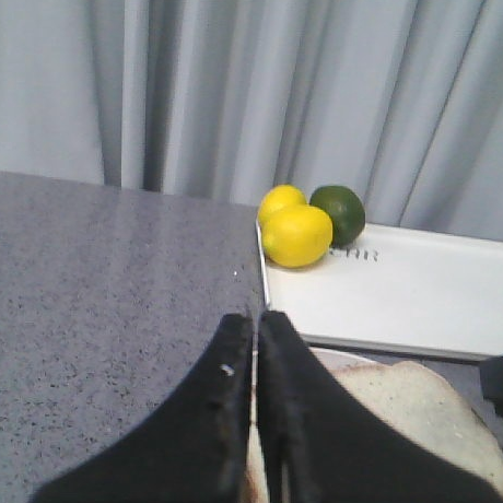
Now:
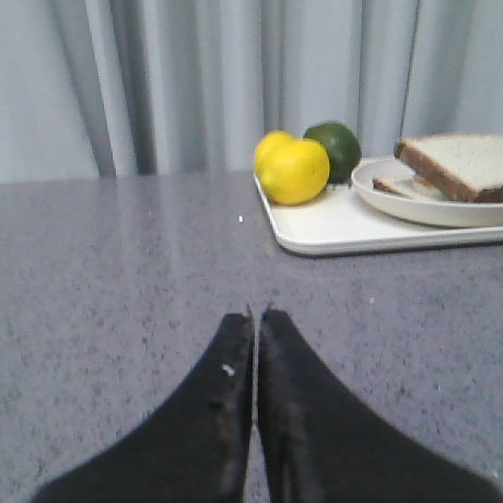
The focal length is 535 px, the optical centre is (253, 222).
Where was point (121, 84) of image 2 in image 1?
[144, 100]
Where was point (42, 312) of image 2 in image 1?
[24, 359]
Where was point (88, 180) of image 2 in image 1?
[91, 185]
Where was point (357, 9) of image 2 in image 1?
[389, 77]
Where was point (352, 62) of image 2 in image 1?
[374, 127]
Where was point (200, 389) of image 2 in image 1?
on the gripper
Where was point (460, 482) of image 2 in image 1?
on the gripper
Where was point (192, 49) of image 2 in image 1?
[221, 78]
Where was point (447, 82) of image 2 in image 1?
[461, 161]
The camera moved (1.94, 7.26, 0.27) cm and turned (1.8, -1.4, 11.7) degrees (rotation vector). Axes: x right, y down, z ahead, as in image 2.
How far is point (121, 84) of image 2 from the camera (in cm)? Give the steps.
Same point in image 1: (144, 100)
Lens distortion: small
Without the rotation = (144, 100) rotated by (-1.8, 1.4, -11.7) degrees = (138, 141)
Disparity in y = 141 - 84 = 57 px
Pixels from centre = 141 - 222 = -81 px
Depth = (focal length × move down - pixels from centre × move ahead) / disparity = (535 × 7.26 - (-81) × 0.27) / 57 = (3884.1 - (-21.87)) / 57 = 3905.97 / 57 = 68.5 cm
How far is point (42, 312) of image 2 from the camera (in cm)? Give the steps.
Same point in image 1: (24, 359)
Lens distortion: small
Without the rotation = (24, 359) rotated by (-1.8, 1.4, -11.7) degrees = (71, 418)
Disparity in y = 418 - 312 = 106 px
Pixels from centre = 418 - 222 = 196 px
Depth = (focal length × move down - pixels from centre × move ahead) / disparity = (535 × 7.26 - 196 × 0.27) / 106 = (3884.1 - 52.92) / 106 = 3831.18 / 106 = 36.1 cm
